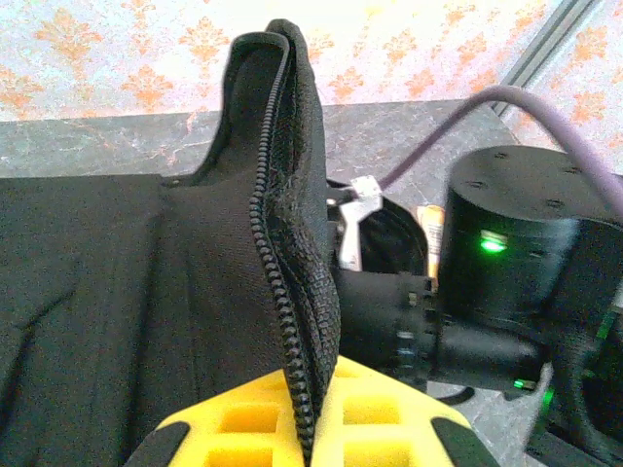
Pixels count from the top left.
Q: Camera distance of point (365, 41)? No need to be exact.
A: 21 inches.
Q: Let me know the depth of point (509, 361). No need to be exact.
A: 6 inches.
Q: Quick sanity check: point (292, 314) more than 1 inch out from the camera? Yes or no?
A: Yes.
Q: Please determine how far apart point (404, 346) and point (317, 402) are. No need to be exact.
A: 4 inches.
